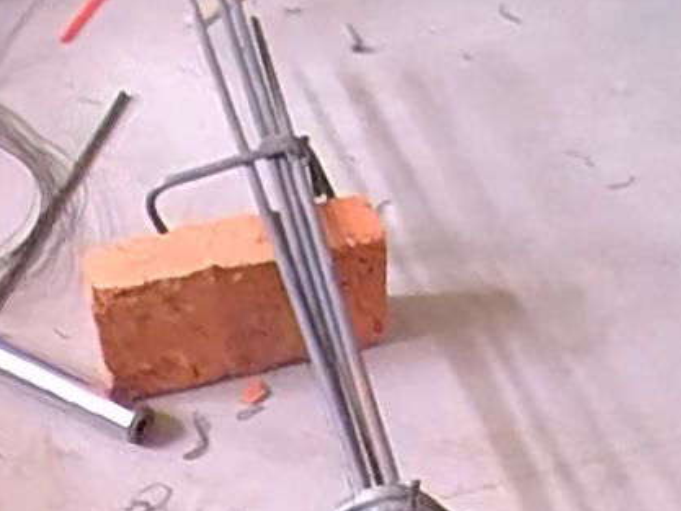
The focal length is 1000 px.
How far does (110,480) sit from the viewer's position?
626mm

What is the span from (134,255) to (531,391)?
275mm

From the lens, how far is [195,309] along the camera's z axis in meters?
0.632

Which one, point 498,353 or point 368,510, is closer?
point 368,510

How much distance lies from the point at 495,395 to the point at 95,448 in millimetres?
265

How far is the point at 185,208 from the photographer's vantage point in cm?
70.2

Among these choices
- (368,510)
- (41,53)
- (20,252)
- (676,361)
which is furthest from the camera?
(41,53)

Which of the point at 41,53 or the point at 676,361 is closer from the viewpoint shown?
the point at 676,361

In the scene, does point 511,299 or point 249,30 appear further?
point 249,30

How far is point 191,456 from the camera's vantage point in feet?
2.102

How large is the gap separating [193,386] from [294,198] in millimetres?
144

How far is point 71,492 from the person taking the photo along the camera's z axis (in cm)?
62.2

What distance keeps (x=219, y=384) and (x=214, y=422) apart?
1.09 inches

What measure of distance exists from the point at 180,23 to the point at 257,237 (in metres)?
0.434

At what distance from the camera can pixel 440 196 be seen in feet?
2.740

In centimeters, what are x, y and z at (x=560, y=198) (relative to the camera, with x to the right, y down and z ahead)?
(18.1, -4.7, 82.5)

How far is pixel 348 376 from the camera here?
54.3 cm

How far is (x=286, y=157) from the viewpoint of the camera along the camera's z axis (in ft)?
2.226

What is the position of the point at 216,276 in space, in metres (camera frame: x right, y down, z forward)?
(-0.077, 0.013, 0.620)

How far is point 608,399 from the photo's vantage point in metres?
0.651

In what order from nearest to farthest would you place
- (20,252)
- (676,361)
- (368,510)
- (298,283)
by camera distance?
(368,510) < (298,283) < (676,361) < (20,252)

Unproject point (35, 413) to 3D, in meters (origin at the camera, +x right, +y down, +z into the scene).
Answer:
(-0.202, 0.105, 0.658)

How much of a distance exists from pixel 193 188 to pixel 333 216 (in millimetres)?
110
